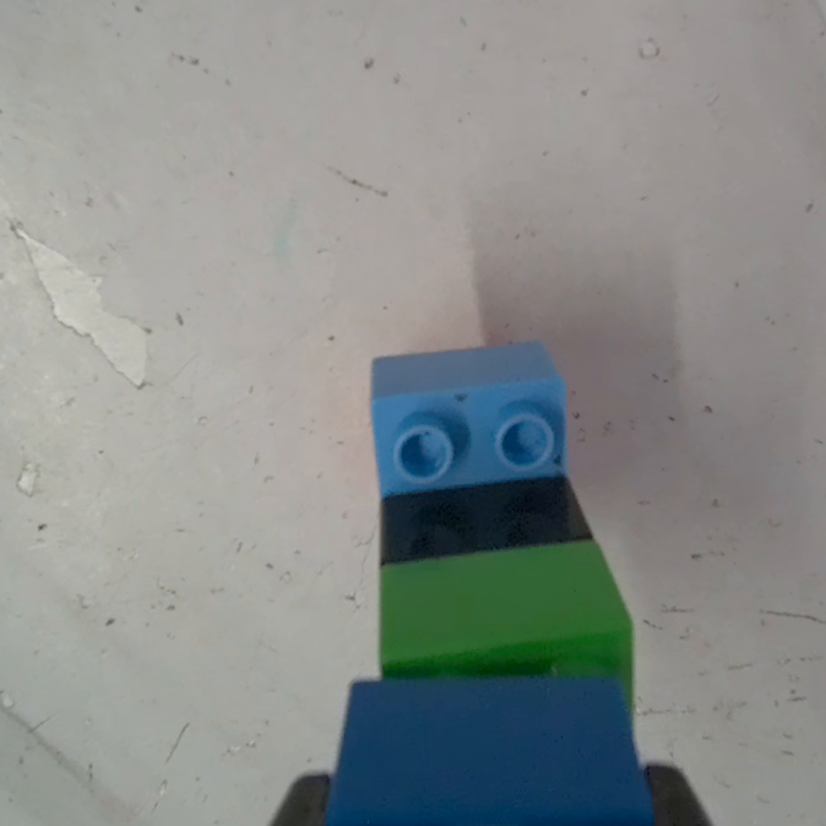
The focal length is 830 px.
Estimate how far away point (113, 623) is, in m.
0.199
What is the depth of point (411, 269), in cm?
18.2
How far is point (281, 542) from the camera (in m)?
0.198
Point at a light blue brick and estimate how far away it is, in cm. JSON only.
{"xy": [465, 409], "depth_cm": 13.2}
